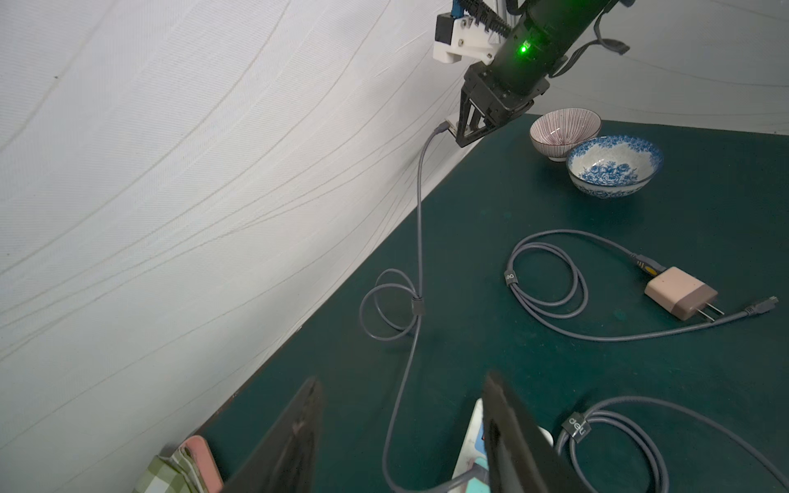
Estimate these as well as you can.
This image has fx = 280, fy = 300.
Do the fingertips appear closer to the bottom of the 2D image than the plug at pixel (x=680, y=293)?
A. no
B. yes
B
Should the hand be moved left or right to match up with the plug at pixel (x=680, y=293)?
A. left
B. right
B
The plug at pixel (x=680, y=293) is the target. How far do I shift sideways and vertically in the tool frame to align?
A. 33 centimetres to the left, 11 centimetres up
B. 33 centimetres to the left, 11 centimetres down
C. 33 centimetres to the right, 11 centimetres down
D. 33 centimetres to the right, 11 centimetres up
C
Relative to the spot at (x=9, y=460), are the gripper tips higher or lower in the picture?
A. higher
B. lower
A
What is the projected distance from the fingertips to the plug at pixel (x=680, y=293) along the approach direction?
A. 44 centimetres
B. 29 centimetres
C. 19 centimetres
C
